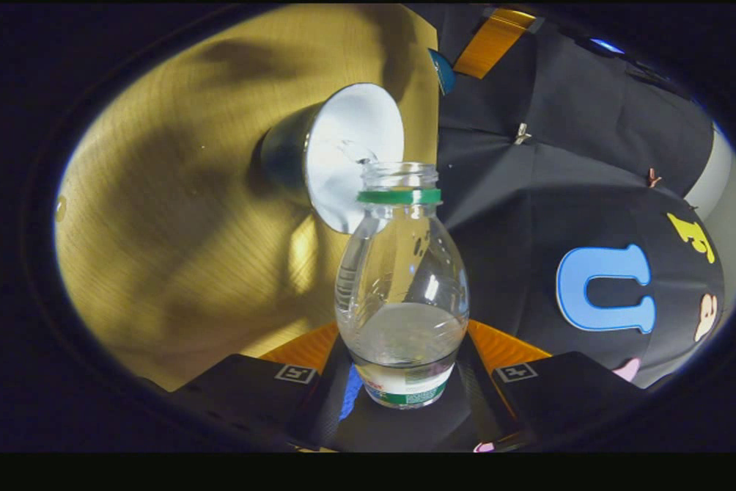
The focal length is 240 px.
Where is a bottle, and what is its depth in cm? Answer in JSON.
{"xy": [403, 296], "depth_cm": 9.4}
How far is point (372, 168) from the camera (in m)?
0.09
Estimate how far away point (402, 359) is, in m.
0.10
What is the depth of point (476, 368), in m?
0.09
